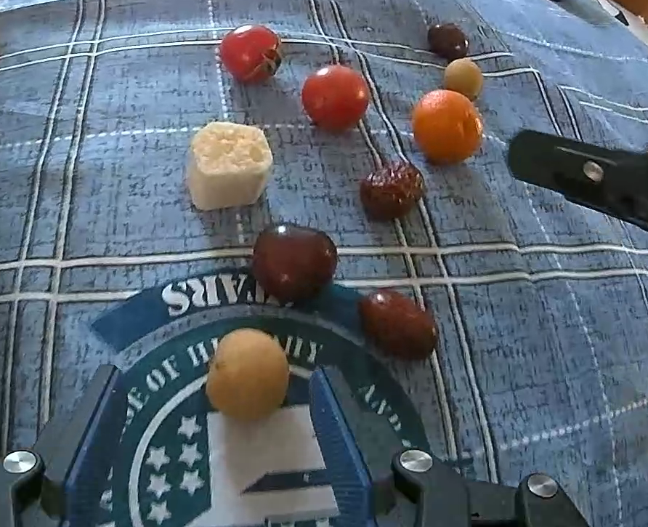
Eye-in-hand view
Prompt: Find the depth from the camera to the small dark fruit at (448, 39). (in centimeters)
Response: 26.9

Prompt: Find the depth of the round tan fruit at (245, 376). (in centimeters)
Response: 12.8

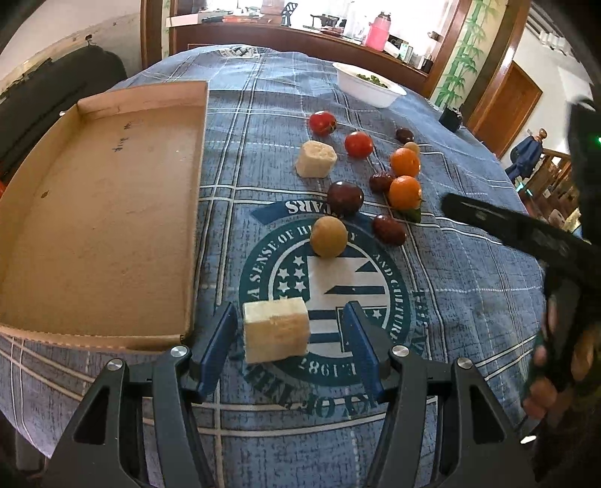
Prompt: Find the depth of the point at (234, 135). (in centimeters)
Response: 22.3

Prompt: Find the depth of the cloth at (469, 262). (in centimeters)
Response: 18.5

